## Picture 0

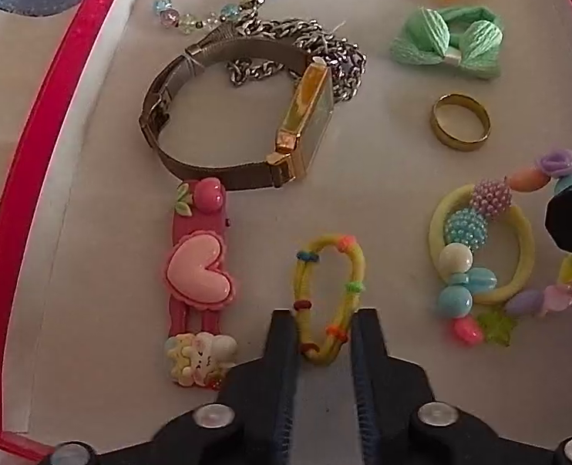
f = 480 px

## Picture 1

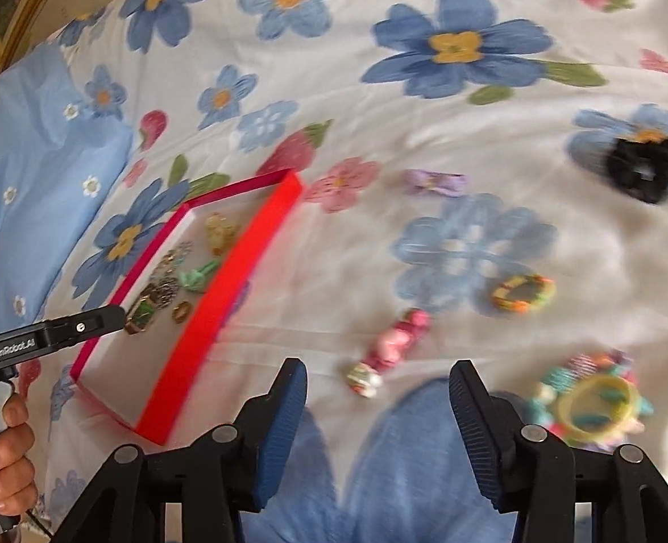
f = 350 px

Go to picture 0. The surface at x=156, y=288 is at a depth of 0.133 metres.
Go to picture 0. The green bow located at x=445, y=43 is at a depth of 0.160 metres.
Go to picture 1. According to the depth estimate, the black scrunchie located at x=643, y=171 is 0.167 metres from the camera.
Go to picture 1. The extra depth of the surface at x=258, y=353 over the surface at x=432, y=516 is 0.112 metres.
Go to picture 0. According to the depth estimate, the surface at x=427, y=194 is 0.151 metres from the camera.
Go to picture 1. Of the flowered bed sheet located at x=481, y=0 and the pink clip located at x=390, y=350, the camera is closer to the pink clip.
